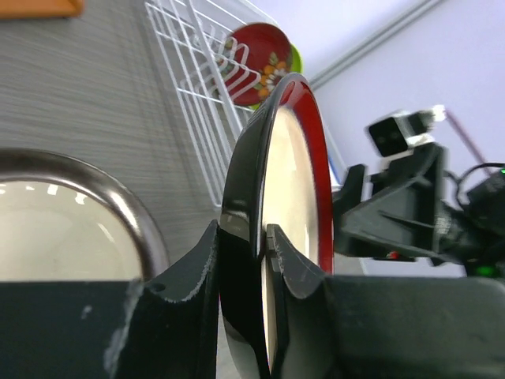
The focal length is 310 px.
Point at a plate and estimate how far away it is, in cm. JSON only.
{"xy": [269, 57], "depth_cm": 55.2}
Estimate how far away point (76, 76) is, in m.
0.370
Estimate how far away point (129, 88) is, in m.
0.430
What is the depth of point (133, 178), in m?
0.372
